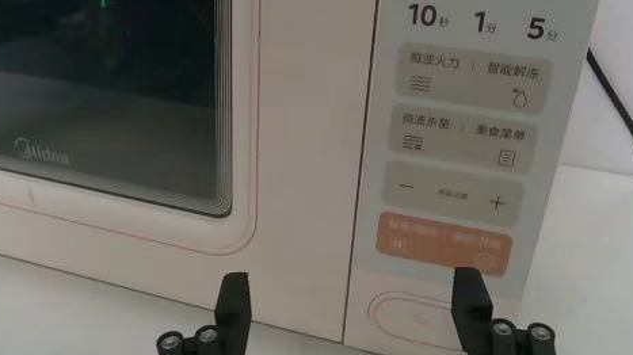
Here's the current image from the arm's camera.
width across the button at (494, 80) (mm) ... 21
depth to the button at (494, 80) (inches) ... 8.2
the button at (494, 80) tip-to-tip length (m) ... 0.057
